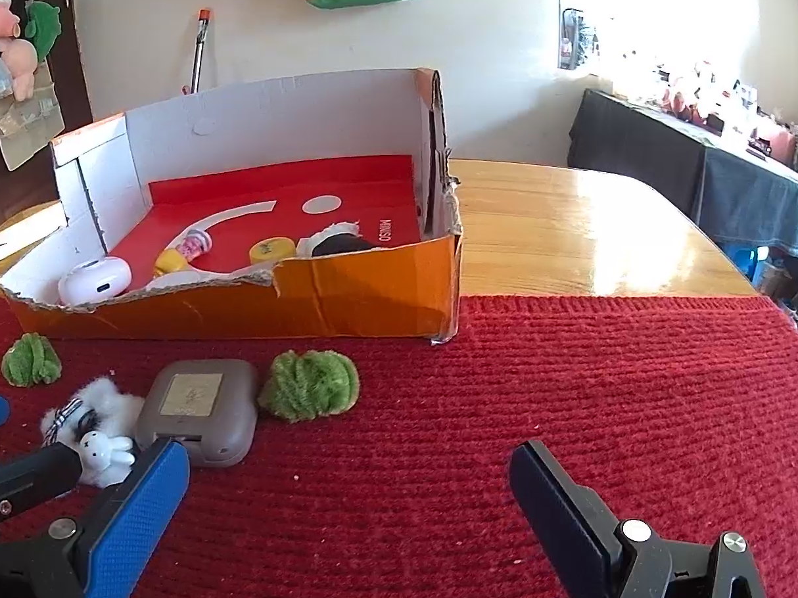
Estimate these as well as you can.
Q: Which of the green yarn ball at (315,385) or the yellow cap at (271,248) could the wrist camera touch with a longer straight move?
A: The yellow cap
Q: Suppose a toy car drives from the box at (198,144) straight to the photo's right side. Does it have to cross the middle of the photo?
A: Yes
Q: If the gripper traveled in a straight line from the camera to each object, which trip would be longer, the yellow cap at (271,248) or the green yarn ball?
A: The yellow cap
Q: Would swinging the camera right bring the yellow cap at (271,248) closer to the middle of the image?
A: No
Q: Suppose the gripper picks items starting from the bottom of the frame and working up. Which of the green yarn ball or the yellow cap at (271,248) does it pick first?
A: The green yarn ball
